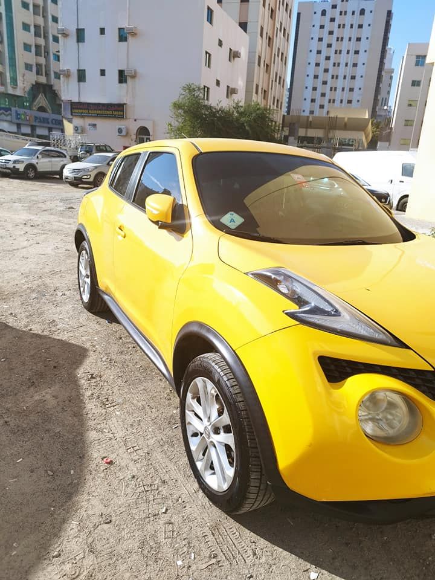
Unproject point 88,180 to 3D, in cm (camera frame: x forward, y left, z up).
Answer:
(1847, 556, 470)

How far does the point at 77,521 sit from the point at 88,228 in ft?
9.12

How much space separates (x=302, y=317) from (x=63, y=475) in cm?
157

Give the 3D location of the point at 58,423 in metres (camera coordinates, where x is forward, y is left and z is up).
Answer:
(2.71, 1.01, -0.85)

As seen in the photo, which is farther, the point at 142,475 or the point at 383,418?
the point at 142,475

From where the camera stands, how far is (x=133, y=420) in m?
2.80

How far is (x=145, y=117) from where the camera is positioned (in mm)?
40281

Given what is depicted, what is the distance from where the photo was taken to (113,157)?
2038 centimetres

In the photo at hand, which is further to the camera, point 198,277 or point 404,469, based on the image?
point 198,277

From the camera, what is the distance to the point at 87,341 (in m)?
3.85

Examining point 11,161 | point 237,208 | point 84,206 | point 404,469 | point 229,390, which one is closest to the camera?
point 404,469

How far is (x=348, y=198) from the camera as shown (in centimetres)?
300

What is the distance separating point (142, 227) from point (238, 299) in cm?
130

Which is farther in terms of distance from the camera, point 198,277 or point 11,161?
point 11,161

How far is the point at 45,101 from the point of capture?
5953 centimetres

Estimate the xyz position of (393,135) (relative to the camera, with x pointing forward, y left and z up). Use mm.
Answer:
(69875, -28609, 25162)

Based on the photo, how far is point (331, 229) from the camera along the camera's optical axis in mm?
2668

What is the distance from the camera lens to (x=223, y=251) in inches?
85.6

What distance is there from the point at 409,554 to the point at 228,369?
3.83 feet

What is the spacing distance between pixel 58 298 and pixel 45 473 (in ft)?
9.53

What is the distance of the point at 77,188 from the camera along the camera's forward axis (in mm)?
18703

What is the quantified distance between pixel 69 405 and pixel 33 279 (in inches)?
122

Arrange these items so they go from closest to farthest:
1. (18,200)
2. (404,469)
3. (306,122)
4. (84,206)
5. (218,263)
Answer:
1. (404,469)
2. (218,263)
3. (84,206)
4. (18,200)
5. (306,122)
